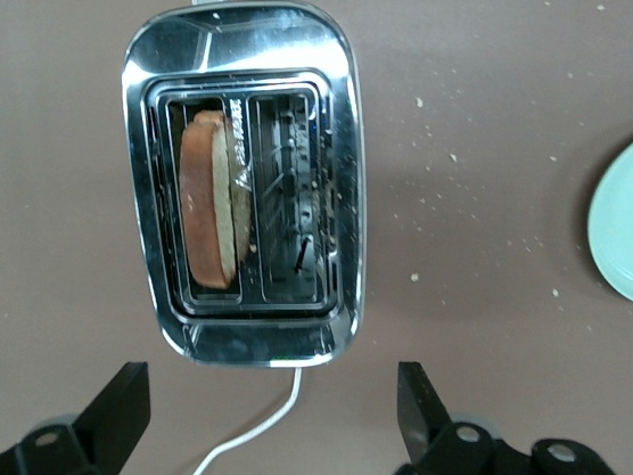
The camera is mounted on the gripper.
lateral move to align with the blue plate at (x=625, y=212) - 13.2 in to the right.
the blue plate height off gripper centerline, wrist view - 1.3 in up.
